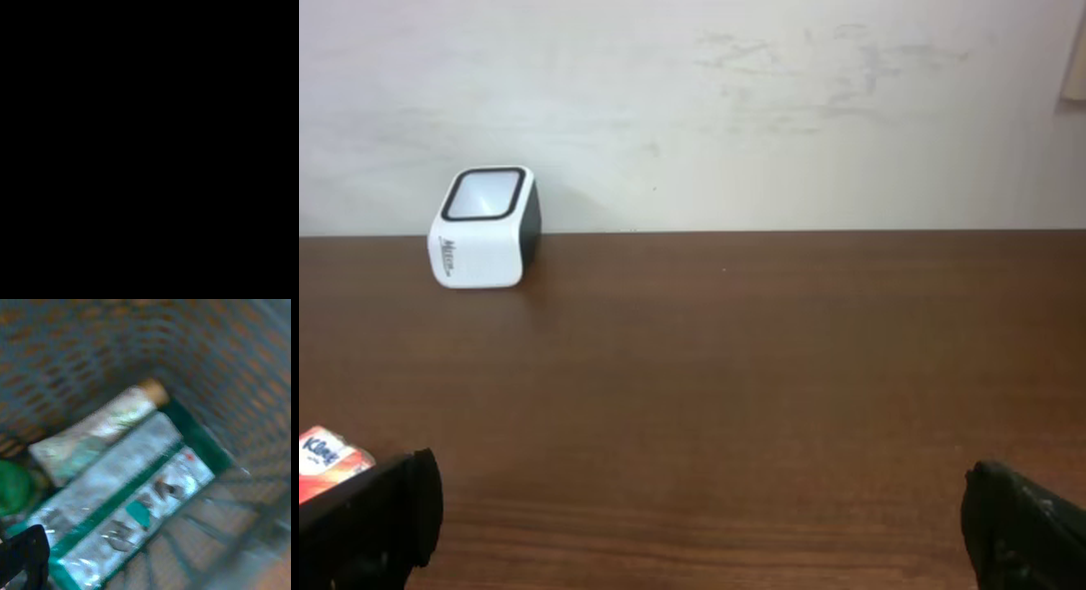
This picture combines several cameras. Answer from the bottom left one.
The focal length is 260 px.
(1) The pale tube at (91,431), left of the hand or right of it?
Solution: left
(2) How far is the silver-and-green pack at (126,500) in front of your fingers, counting only the gripper's forward direction (m)? Just the number.
Solution: 0.238
(3) Fingertips to the green cap at (0,487): how far (m)? Just the number.
Solution: 0.301
(4) The silver-and-green pack at (126,500), relative to the gripper: left side or right side?
Solution: left
(5) depth of the grey basket at (281,395)
(Unit: m) Just the number.
Solution: 0.283
(6) How far does the arm still need to advance before the fingertips are even with the pale tube at (91,431) (m)? Just the number.
Solution: 0.284
